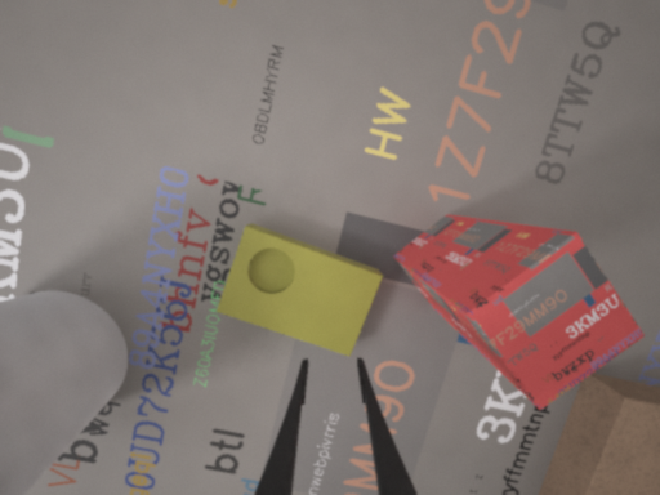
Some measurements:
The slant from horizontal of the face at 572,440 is 90°.
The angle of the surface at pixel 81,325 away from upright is 4°.
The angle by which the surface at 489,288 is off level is 89°.
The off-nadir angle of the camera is 9°.
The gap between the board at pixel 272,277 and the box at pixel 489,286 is 13mm.
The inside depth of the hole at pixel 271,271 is 5mm.
